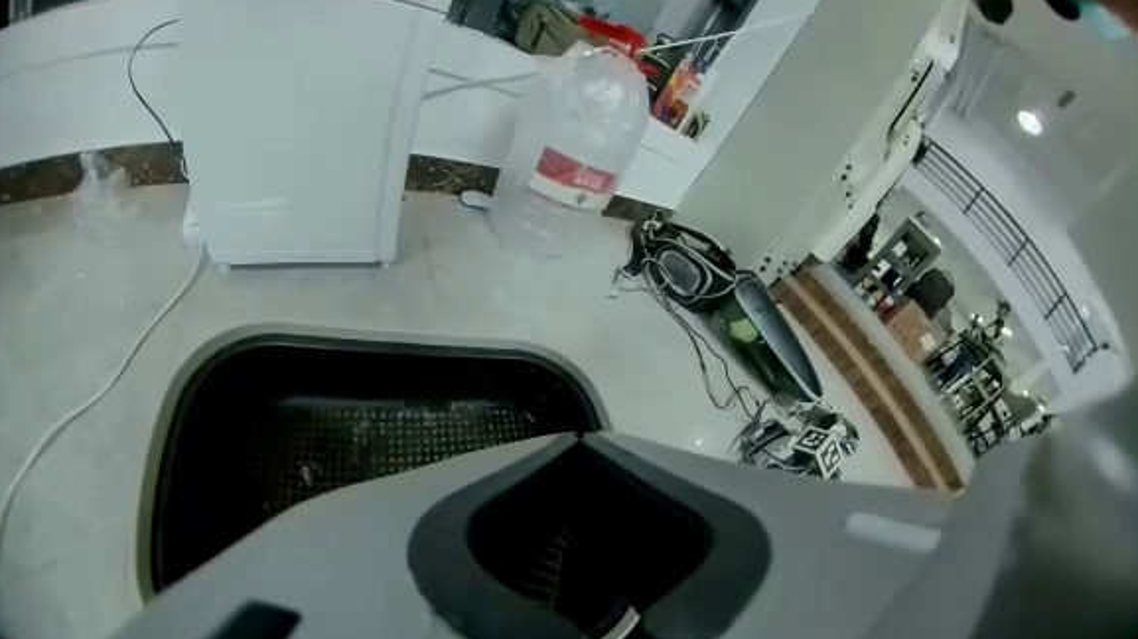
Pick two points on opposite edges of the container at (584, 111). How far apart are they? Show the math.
Real size ≈ 23.9 cm
Edges: (517, 125), (621, 177)
Size in the image = sqrt((621 - 517)^2 + (177 - 125)^2) = 116 px
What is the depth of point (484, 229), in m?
0.684
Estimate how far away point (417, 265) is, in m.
0.511
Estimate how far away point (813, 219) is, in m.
1.016
